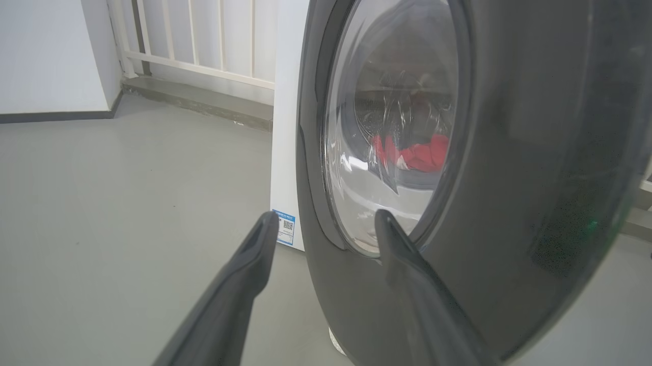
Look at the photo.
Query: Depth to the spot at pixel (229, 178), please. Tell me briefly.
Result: Somewhere near 85 centimeters.
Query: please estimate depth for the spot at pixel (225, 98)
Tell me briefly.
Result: Around 120 centimeters.
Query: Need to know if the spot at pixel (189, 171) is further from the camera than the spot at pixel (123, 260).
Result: yep
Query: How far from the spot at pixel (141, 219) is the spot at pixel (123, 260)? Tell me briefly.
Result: Around 13 centimeters, point to point.
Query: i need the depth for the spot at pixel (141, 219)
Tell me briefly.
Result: The spot at pixel (141, 219) sits about 64 centimeters away.
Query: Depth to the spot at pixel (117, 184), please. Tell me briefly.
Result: I'd say 72 centimeters.
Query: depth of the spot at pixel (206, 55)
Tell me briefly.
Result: Roughly 110 centimeters from the viewpoint.
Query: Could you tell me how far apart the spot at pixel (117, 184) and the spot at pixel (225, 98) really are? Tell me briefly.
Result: Just about 66 centimeters.
